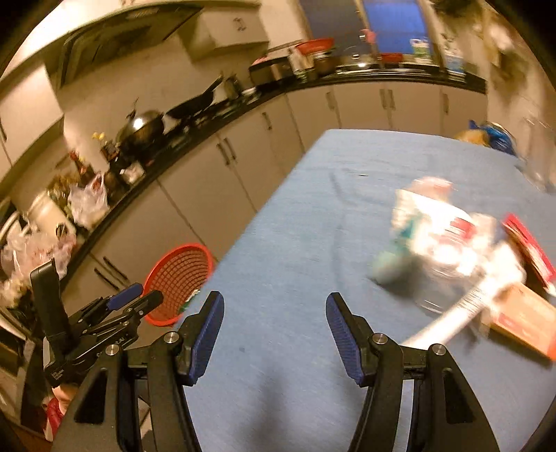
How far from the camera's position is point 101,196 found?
568 millimetres

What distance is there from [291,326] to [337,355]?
59mm

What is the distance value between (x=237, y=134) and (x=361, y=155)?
0.85m

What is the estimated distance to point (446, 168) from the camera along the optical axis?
29.2cm

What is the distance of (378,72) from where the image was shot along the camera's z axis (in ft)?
3.07

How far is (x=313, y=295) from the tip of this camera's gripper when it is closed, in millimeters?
109

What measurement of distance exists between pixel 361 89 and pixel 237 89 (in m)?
0.97

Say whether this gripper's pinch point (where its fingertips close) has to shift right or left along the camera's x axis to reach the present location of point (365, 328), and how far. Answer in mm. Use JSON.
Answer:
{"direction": "right", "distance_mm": 38}

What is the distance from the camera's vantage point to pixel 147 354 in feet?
0.22

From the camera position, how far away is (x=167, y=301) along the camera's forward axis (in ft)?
1.55

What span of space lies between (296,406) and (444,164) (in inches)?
18.10

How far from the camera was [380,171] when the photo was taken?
34.1 cm

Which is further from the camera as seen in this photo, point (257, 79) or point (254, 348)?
point (257, 79)

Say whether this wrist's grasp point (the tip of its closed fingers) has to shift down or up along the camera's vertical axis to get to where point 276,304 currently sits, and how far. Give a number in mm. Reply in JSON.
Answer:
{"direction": "down", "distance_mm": 37}

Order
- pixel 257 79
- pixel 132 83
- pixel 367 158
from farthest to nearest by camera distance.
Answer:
pixel 257 79
pixel 132 83
pixel 367 158

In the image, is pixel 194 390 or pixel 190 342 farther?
pixel 194 390

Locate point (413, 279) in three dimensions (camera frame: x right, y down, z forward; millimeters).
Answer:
(153, 44, 196)

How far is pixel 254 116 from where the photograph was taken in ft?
3.67

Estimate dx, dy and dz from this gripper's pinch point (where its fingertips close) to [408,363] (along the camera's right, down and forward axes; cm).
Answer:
(5.2, 1.2, -6.8)

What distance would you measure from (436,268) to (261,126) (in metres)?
1.28

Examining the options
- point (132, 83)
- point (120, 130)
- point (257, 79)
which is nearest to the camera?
point (120, 130)

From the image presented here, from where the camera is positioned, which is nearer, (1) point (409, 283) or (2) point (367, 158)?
(1) point (409, 283)

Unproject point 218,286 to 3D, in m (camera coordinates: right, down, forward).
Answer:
(-0.075, 0.063, 0.276)

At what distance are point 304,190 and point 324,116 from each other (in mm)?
1283

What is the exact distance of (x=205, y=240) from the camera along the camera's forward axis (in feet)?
3.30

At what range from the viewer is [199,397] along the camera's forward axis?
0.17m

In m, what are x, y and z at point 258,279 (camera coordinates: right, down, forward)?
(-0.020, 0.050, 0.265)
